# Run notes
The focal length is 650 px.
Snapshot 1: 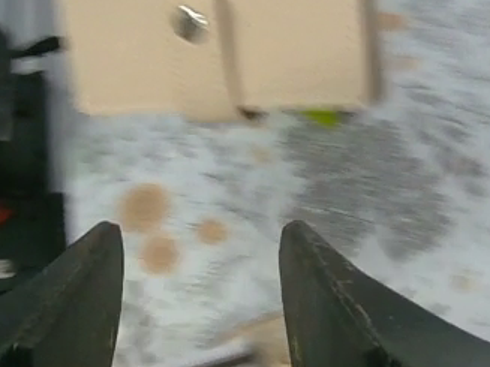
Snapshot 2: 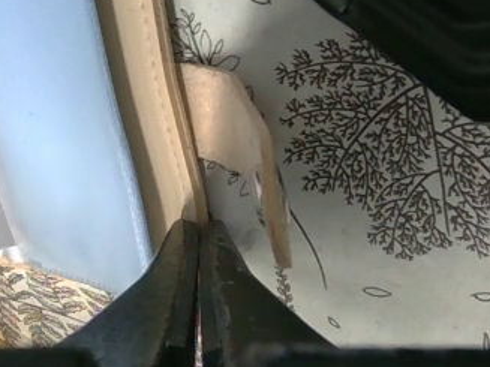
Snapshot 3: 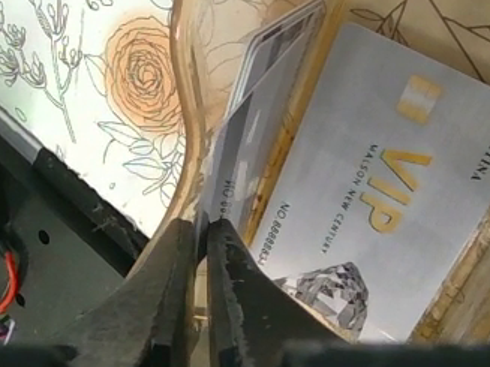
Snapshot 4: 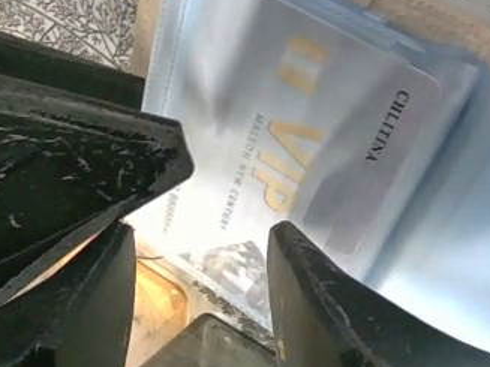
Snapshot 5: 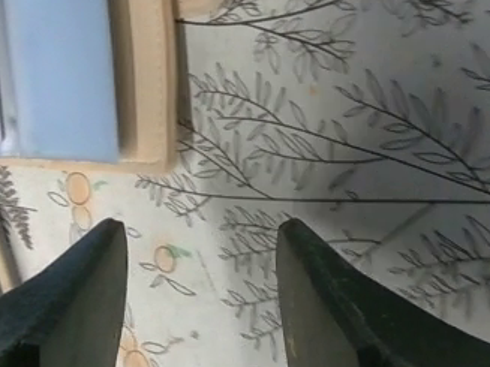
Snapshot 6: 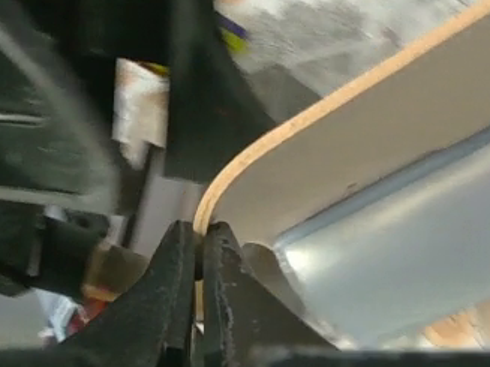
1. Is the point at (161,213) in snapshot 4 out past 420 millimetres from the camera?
no
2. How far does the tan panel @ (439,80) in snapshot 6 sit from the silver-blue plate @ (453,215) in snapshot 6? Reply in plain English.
It comes to 47 millimetres.
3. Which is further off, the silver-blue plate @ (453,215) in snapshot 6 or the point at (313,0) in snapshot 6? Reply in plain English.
The point at (313,0) in snapshot 6 sits farther back.
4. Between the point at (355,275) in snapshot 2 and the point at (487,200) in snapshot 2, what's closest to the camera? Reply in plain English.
The point at (487,200) in snapshot 2, by the look of it.
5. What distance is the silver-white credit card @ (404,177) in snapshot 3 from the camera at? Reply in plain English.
The camera is 178 millimetres from the silver-white credit card @ (404,177) in snapshot 3.
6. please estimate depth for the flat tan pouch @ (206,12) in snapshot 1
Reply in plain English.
Maybe 183 millimetres.
